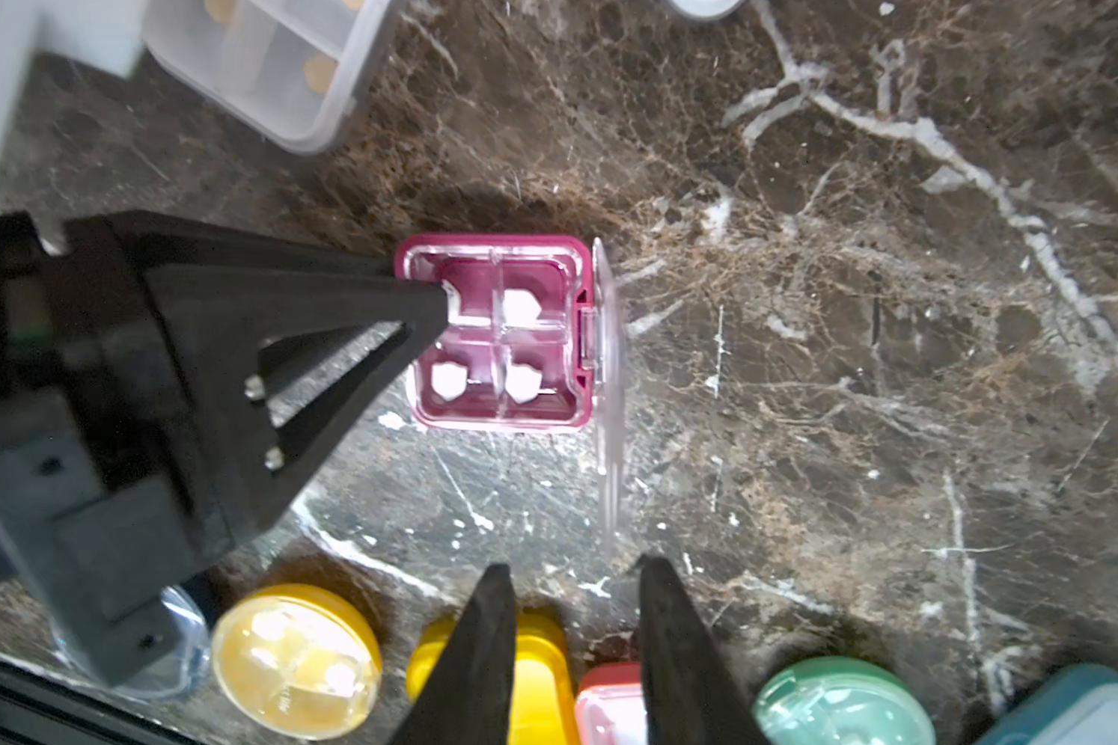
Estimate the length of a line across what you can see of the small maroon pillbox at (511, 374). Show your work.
Actual span ≈ 7.7 cm
Opposite edges: (408, 378), (617, 371)
Apparent span = √((617 − 408)² + (378 − 371)²) = 209 px
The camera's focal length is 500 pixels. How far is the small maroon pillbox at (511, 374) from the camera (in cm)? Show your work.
Depth = focal length × actual span / apparent span = 500 × 7.7 / 209 = 18.4 cm
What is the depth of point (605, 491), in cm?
20.8
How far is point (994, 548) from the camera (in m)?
0.203
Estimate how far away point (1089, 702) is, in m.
0.198
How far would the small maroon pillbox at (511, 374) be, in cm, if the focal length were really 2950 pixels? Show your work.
Depth = focal length × actual span / apparent span = 2950 × 7.7 / 209 = 108.7 cm
